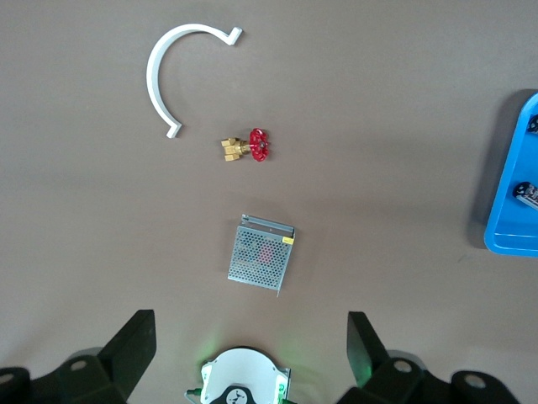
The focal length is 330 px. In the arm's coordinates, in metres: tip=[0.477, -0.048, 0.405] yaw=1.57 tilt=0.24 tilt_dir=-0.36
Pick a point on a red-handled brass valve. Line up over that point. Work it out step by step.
Red-handled brass valve: at (236, 147)
Where the gripper would land: (285, 168)
Gap right in the picture ≈ -0.076 m
Gap up in the picture ≈ 0.040 m
Picture right, in the arm's axes = (cos(yaw), sin(yaw)) = (cos(1.57), sin(1.57)) = (0.001, 1.000)
Picture up, in the arm's axes = (-sin(yaw), cos(yaw)) = (-1.000, 0.001)
Move = gap right · picture right + gap up · picture up = -0.076 · (0.001, 1.000) + 0.040 · (-1.000, 0.001) = (-0.040, -0.076) m
Target = tip + move = (0.477, -0.048) + (-0.040, -0.076) = (0.437, -0.124) m
Length of the move = √((-0.040)² + (-0.076)²) = 0.086 m
Lined up already (within 0.02 m)? 0.086 ≥ 0.02, so no
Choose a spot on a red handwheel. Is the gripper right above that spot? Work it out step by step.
Red handwheel: at (258, 143)
Where the gripper would land: (285, 168)
Gap right in the picture ≈ -0.038 m
Gap up in the picture ≈ 0.048 m
Picture right, in the arm's axes = (cos(yaw), sin(yaw)) = (cos(1.57), sin(1.57)) = (0.001, 1.000)
Picture up, in the arm's axes = (-sin(yaw), cos(yaw)) = (-1.000, 0.001)
Move = gap right · picture right + gap up · picture up = -0.038 · (0.001, 1.000) + 0.048 · (-1.000, 0.001) = (-0.048, -0.038) m
Target = tip + move = (0.477, -0.048) + (-0.048, -0.038) = (0.429, -0.086) m
Length of the move = √((-0.048)² + (-0.038)²) = 0.061 m
Lined up (within 0.02 m)? 0.061 ≥ 0.02, so no
